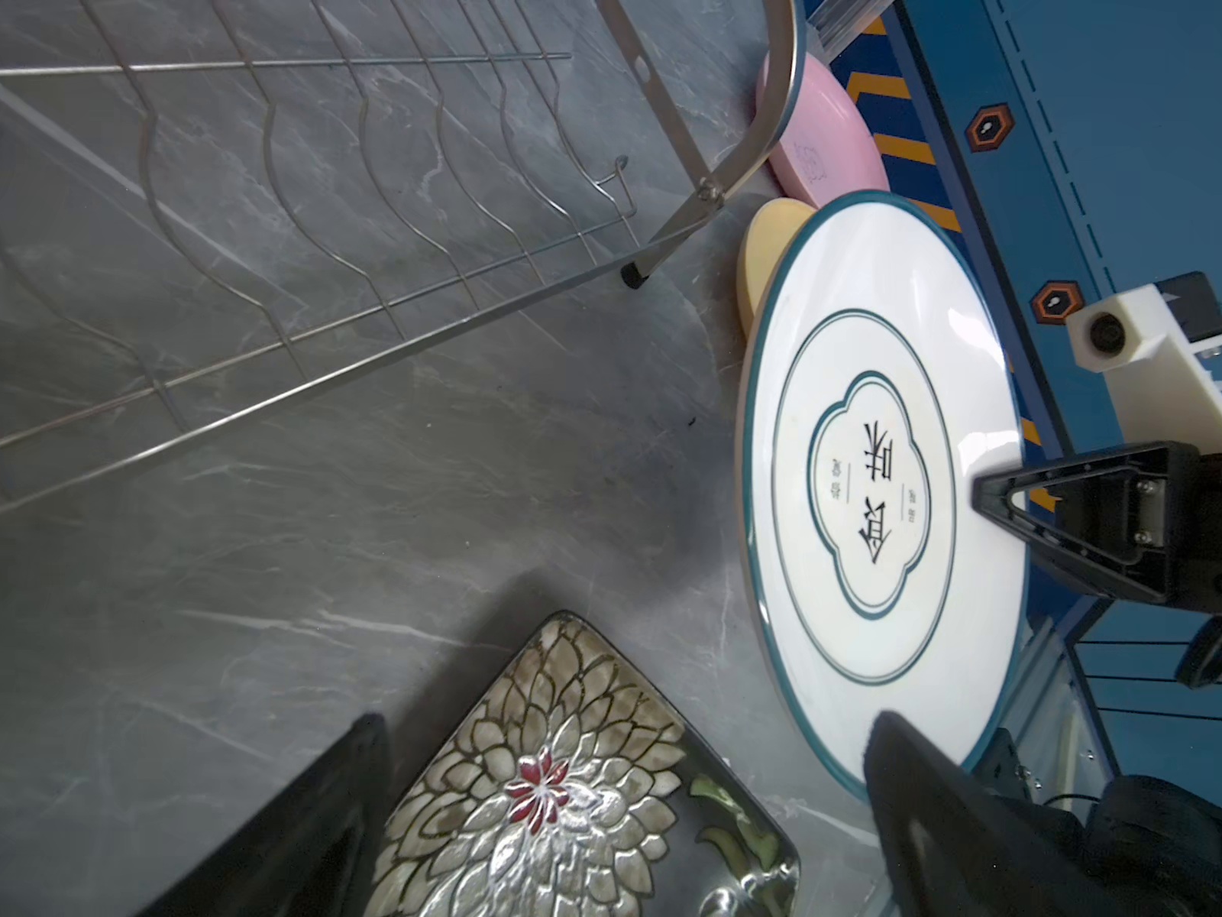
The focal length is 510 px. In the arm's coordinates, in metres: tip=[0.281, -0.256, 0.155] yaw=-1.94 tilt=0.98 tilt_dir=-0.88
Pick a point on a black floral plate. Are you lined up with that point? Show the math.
Black floral plate: pixel (577, 807)
Going straight down, the gripper lands at: (414, 697)
Gap right in the picture ≈ 0.073 m
Gap up in the picture ≈ -0.046 m
Picture right, in the arm's axes = (cos(yaw), sin(yaw)) = (cos(-1.94), sin(-1.94)) = (-0.361, -0.933)
Picture up, in the arm's axes = (-sin(yaw), cos(yaw)) = (0.933, -0.361)
Move = gap right · picture right + gap up · picture up = 0.073 · (-0.361, -0.933) + (-0.046) · (0.933, -0.361) = (-0.069, -0.052) m
Goal = tip + move = (0.281, -0.256) + (-0.069, -0.052) = (0.212, -0.308) m
Distance to move = √((-0.069)² + (-0.052)²) = 0.086 m
Lined up (within 0.02 m)? 0.086 ≥ 0.02, so no
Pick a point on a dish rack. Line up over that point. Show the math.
Dish rack: pixel (399, 278)
Going straight down, the gripper lands at: (414, 697)
Gap right in the picture ≈ -0.030 m
Gap up in the picture ≈ 0.167 m
Picture right, in the arm's axes = (cos(yaw), sin(yaw)) = (cos(-1.94), sin(-1.94)) = (-0.361, -0.933)
Picture up, in the arm's axes = (-sin(yaw), cos(yaw)) = (0.933, -0.361)
Move = gap right · picture right + gap up · picture up = -0.030 · (-0.361, -0.933) + 0.167 · (0.933, -0.361) = (0.167, -0.032) m
Goal = tip + move = (0.281, -0.256) + (0.167, -0.032) = (0.448, -0.288) m
Distance to move = √(0.167² + (-0.032)²) = 0.170 m
Lined up before the move (within 0.02 m)? 0.170 ≥ 0.02, so no
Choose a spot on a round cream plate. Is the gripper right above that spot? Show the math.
Round cream plate: pixel (877, 415)
Going straight down, the gripper lands at: (414, 697)
Gap right in the picture ≈ 0.121 m
Gap up in the picture ≈ 0.093 m
Picture right, in the arm's axes = (cos(yaw), sin(yaw)) = (cos(-1.94), sin(-1.94)) = (-0.361, -0.933)
Picture up, in the arm's axes = (-sin(yaw), cos(yaw)) = (0.933, -0.361)
Move = gap right · picture right + gap up · picture up = 0.121 · (-0.361, -0.933) + 0.093 · (0.933, -0.361) = (0.043, -0.146) m
Goal = tip + move = (0.281, -0.256) + (0.043, -0.146) = (0.324, -0.402) m
Distance to move = √(0.043² + (-0.146)²) = 0.152 m
Lined up (within 0.02 m)? 0.152 ≥ 0.02, so no
